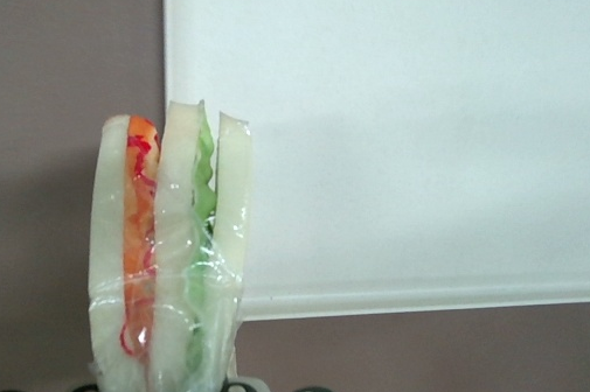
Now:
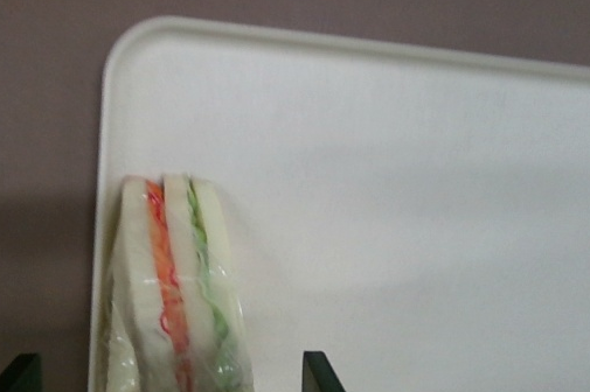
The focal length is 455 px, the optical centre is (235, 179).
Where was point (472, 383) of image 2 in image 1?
[507, 209]
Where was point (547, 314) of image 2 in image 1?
[580, 146]
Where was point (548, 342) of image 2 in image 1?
[580, 172]
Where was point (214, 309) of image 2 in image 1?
moved
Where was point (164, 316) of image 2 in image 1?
moved
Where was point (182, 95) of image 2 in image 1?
out of view
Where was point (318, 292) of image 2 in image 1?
[364, 126]
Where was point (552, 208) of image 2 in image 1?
[588, 42]
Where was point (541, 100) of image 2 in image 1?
out of view
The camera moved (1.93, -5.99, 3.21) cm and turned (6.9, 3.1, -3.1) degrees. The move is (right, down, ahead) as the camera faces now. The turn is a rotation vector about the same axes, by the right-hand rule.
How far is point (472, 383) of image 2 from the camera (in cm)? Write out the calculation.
In image 1: (507, 209)
Lens distortion: small
Corrected for the turn = (507, 209) rotated by (-6.9, -3.1, 3.1) degrees = (475, 277)
Disparity in y = 277 − 383 = -106 px
Pixels from centre = 277 − 179 = 98 px
Depth = (focal length × move down − pixels from centre × move ahead) ÷ disparity = (455 × (-5.99) − 98 × 3.21) ÷ (-106) = (-2725.45 − 314.58) ÷ (-106) = -3040.03 ÷ (-106) = 28.7 cm
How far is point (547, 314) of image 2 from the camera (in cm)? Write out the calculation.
In image 1: (580, 146)
Lens distortion: small
Corrected for the turn = (580, 146) rotated by (-6.9, -3.1, 3.1) degrees = (543, 218)
Disparity in y = 218 − 314 = -96 px
Pixels from centre = 218 − 179 = 39 px
Depth = (focal length × move down − pixels from centre × move ahead) ÷ disparity = (455 × (-5.99) − 39 × 3.21) ÷ (-96) = (-2725.45 − 125.19) ÷ (-96) = -2850.64 ÷ (-96) = 29.7 cm
